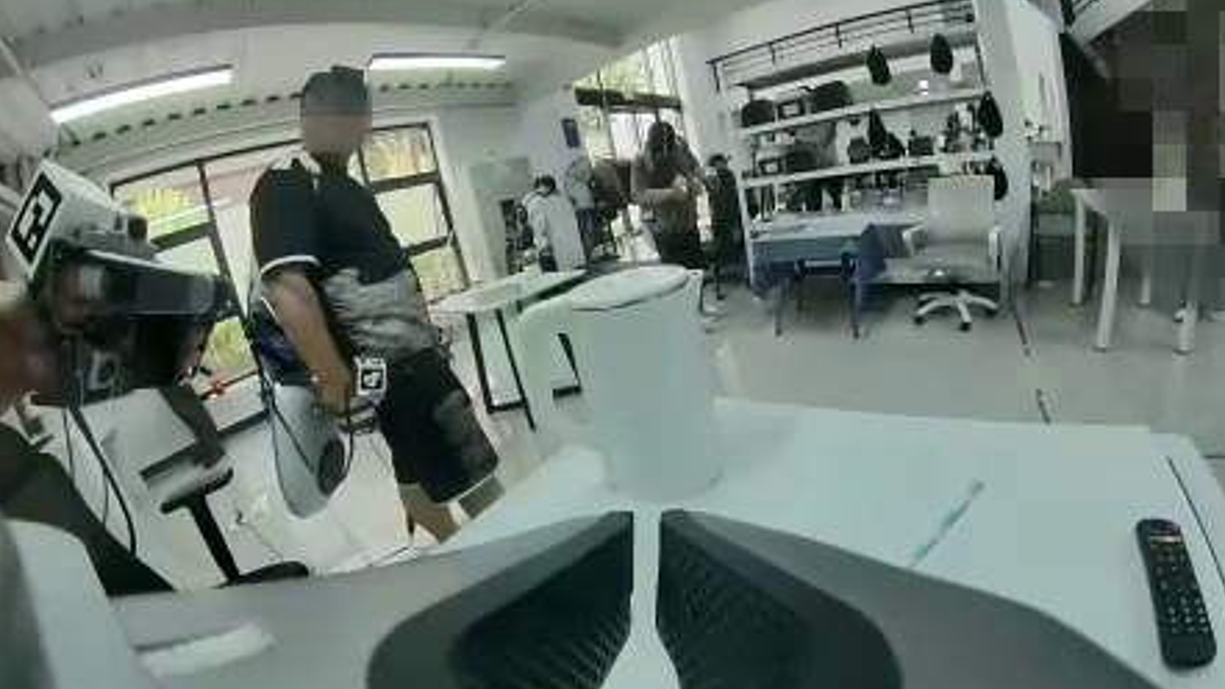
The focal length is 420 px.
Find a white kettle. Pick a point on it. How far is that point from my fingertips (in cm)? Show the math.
Where the fingertips would meet: at (628, 513), depth ≈ 10.7 cm
White kettle: at (648, 359), depth ≈ 40.6 cm
Forward = object depth − fingertip depth = 40.6 − 10.7 = 29.9 cm
Right of the fingertips ≈ 0.1 cm
Down from the fingertips ≈ -1.0 cm
Distance = √(forward² + right² + down²) = √(29.9² + 0.1² + (-1.0)²) = 29.9 cm
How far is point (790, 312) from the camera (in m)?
3.06
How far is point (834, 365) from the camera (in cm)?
221.1
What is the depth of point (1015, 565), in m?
0.26
